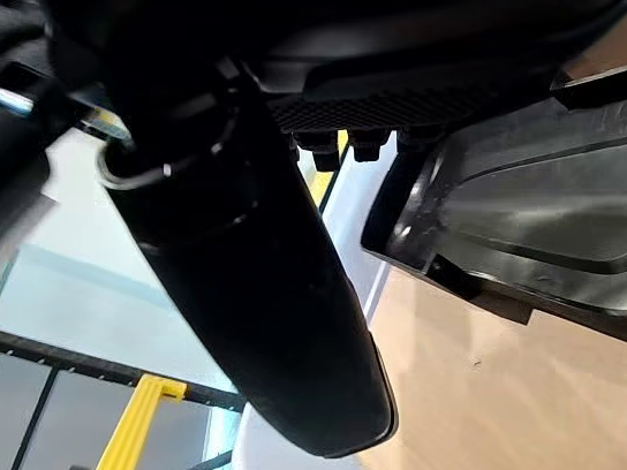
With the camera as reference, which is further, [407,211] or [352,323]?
[407,211]

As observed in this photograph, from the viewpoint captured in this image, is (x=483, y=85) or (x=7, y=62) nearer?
(x=483, y=85)

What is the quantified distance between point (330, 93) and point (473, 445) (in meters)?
0.202

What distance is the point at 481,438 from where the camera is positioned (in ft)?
0.585

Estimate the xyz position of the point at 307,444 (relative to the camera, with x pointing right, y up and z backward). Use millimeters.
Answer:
(-2, -75, -122)

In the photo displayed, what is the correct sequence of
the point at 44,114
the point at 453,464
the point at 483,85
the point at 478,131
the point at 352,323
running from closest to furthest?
the point at 483,85 → the point at 352,323 → the point at 44,114 → the point at 453,464 → the point at 478,131

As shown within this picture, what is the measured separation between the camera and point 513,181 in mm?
231

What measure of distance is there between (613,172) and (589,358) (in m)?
0.097

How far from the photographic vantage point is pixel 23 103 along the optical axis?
136 millimetres

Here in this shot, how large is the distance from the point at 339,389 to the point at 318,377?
0.036ft

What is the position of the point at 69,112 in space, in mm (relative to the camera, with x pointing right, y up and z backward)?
(-95, 48, -146)

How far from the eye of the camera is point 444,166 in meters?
0.300

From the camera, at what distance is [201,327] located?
80mm

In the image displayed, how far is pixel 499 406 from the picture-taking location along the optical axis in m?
0.176

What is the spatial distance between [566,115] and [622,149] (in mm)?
47

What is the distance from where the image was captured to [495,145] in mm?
258

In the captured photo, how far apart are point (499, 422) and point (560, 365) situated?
44 mm

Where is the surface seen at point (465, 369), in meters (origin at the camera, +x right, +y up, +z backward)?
(0.095, -0.084, -0.209)

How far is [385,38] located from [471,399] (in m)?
0.205

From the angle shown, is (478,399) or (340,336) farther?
(478,399)

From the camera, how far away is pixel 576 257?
0.170 m

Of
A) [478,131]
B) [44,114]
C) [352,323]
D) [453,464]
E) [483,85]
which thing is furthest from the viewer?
[478,131]

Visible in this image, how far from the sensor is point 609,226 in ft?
0.531
